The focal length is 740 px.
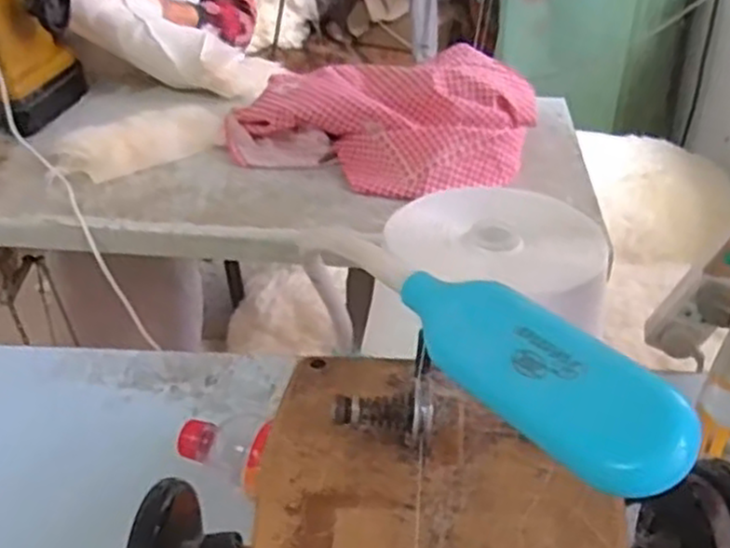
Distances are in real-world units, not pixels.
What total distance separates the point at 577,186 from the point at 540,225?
17.44 inches

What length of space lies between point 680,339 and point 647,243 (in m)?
0.902

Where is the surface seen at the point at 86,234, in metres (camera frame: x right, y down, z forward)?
(-0.328, -0.045, 0.889)

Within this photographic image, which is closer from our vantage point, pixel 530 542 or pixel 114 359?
pixel 530 542

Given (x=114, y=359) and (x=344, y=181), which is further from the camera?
(x=344, y=181)

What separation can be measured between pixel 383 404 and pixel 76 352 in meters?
0.522

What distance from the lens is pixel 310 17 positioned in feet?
9.015

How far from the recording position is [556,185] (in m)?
0.978

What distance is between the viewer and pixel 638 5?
2.168 m

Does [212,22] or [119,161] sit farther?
[212,22]

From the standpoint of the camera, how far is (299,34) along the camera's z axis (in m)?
2.724

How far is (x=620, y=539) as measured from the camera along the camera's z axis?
25.9 cm

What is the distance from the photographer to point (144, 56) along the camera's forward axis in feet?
3.992

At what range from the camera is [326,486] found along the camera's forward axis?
0.274 meters

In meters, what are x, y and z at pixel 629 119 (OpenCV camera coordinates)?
(0.839, -0.485, 2.370)

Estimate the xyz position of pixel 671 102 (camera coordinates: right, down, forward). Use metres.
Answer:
(0.954, -0.528, 2.328)

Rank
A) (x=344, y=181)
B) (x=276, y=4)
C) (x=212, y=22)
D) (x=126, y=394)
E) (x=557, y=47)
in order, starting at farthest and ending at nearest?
(x=276, y=4)
(x=557, y=47)
(x=212, y=22)
(x=344, y=181)
(x=126, y=394)

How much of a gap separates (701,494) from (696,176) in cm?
171.6

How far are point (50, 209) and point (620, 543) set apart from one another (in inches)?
32.75

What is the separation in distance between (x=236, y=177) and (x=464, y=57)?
0.356 meters

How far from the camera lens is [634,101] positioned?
233.7 centimetres

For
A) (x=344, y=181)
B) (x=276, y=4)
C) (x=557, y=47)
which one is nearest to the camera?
(x=344, y=181)

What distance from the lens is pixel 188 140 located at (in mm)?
1040
